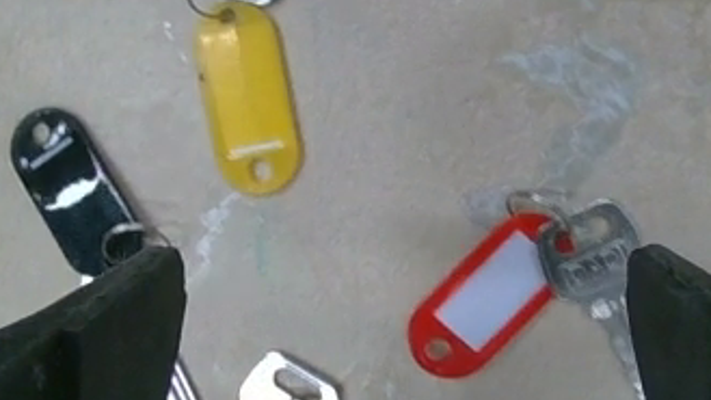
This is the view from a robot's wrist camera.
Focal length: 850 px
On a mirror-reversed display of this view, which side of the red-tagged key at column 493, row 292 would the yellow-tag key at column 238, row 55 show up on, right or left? right
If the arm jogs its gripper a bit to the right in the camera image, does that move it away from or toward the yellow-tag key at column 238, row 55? away from
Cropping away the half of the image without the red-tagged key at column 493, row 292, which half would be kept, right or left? right
